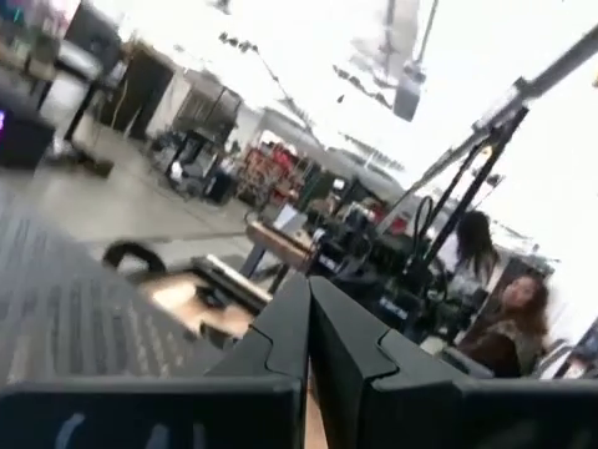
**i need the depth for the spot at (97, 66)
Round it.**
383 centimeters or so.

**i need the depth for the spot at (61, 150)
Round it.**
394 centimeters or so.

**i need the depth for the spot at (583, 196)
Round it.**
418 centimeters or so.

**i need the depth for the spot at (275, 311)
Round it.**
8 centimeters or so.

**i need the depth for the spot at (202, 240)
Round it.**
416 centimeters or so.

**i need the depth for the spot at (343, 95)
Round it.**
497 centimeters or so.

